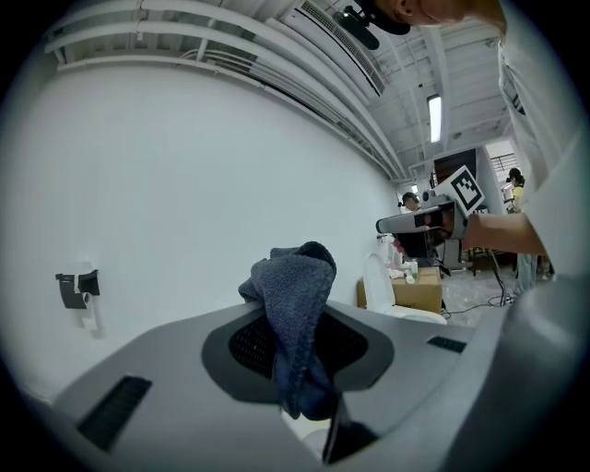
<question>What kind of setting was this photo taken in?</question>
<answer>An indoor room with white walls</answer>
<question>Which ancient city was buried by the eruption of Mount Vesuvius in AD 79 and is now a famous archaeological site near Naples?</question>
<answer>The city was Pompeii.</answer>
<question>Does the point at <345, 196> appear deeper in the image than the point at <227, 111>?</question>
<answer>Yes</answer>
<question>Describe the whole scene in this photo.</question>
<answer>A wide fisheye view shows a gripper with a bunched-up dark blue-grey cloth at its front, beside a plain white wall. On the right, a person in a light-coloured shirt holds another device with a black-and-white square marker on it. Behind them are a cardboard box, cables on the floor and other people, under a ceiling with exposed white pipes.</answer>
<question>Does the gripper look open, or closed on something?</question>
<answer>Closed on something</answer>
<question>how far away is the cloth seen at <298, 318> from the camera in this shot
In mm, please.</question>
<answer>76 mm</answer>
